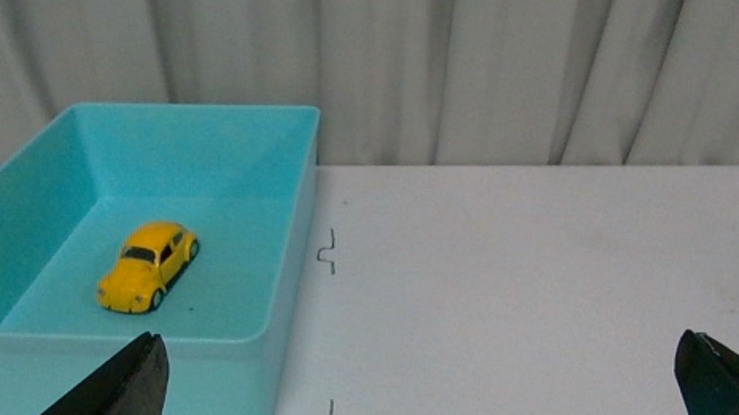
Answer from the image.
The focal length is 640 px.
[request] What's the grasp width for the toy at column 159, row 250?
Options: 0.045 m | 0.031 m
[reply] 0.045 m
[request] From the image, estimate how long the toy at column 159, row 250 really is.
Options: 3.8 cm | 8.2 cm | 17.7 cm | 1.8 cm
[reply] 8.2 cm
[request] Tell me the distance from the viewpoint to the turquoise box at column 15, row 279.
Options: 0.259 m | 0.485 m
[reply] 0.485 m
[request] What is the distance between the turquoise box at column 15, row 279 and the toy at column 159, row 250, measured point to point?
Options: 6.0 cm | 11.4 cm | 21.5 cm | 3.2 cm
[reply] 11.4 cm
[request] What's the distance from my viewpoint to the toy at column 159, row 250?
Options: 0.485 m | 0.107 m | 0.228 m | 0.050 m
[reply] 0.485 m
